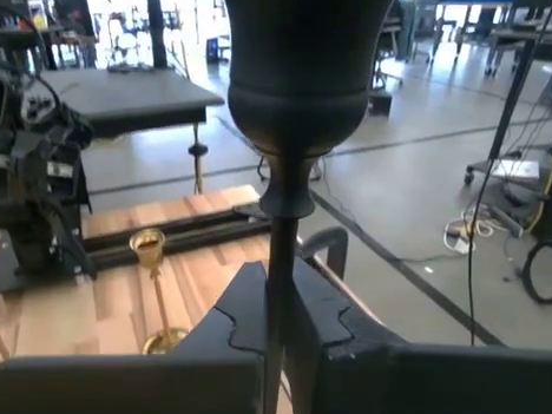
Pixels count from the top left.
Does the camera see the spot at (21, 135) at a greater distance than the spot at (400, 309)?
No.
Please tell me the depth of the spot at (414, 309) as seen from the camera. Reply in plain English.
Approximately 1.75 metres.
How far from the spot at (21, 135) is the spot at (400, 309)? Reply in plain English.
Somewhere around 1.71 metres.
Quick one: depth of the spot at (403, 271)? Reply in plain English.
Close to 1.98 metres.
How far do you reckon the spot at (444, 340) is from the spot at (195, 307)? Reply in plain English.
I get 1.41 metres.
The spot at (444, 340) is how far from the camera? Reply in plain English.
About 1.61 metres from the camera.
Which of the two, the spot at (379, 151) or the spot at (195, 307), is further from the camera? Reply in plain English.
the spot at (379, 151)
